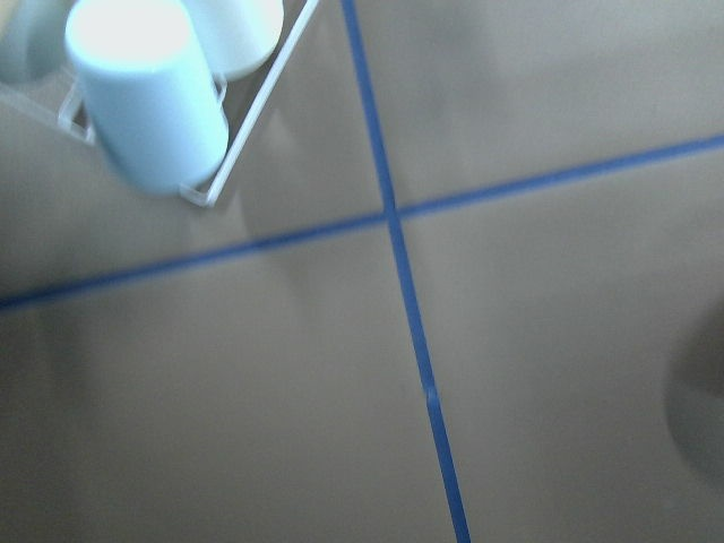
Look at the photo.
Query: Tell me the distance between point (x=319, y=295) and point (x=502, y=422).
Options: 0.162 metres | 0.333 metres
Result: 0.162 metres
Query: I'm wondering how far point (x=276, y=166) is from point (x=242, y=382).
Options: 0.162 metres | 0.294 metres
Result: 0.162 metres
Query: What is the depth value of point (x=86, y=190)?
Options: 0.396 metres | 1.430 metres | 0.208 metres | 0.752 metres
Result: 0.396 metres
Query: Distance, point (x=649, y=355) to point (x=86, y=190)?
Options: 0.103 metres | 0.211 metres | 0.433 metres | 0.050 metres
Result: 0.433 metres
